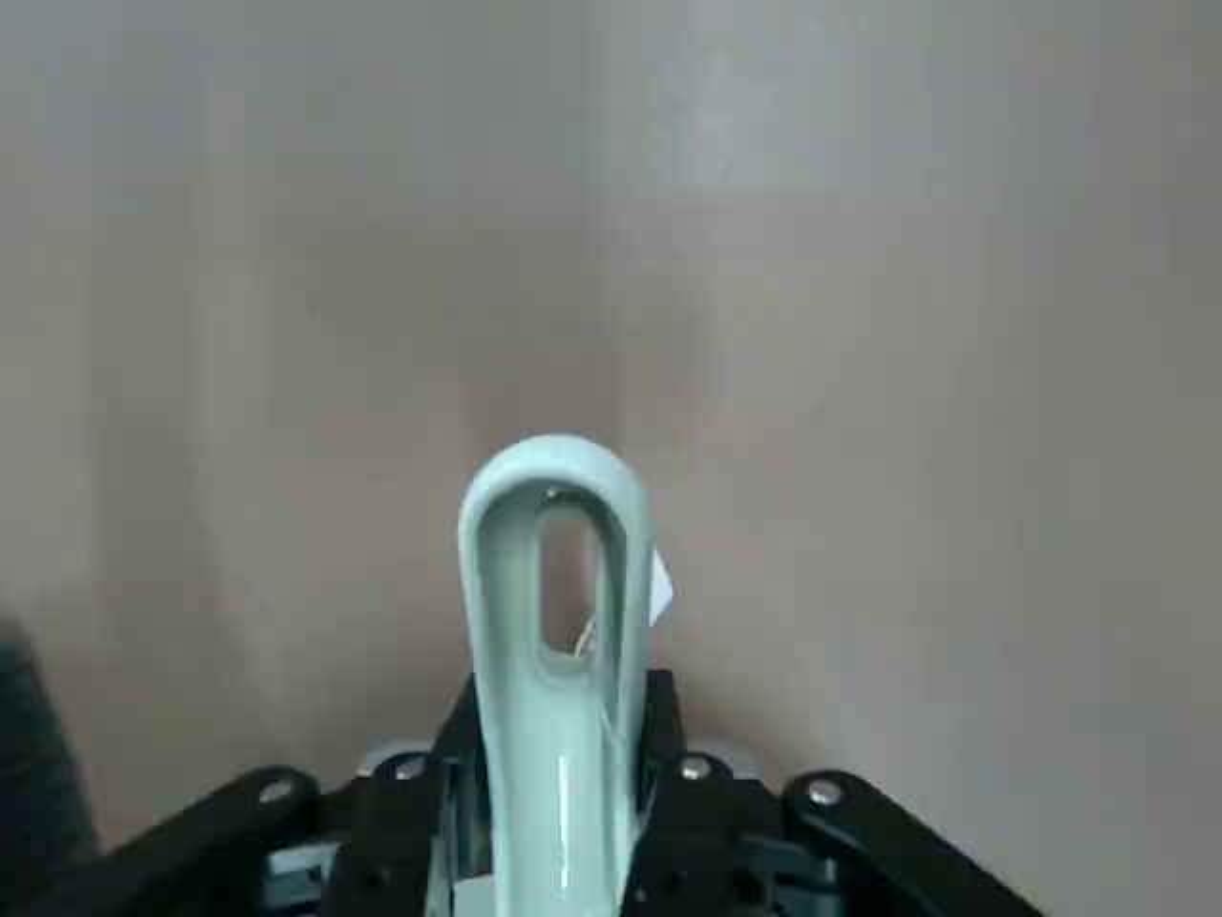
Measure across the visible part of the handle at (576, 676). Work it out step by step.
Physical span ≈ 3.2 cm
Endpoints: (476, 676), (644, 676)
Span in the image = 644 - 476 = 168 px
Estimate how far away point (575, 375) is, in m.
0.243
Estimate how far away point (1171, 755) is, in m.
0.247
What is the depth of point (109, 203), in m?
0.243
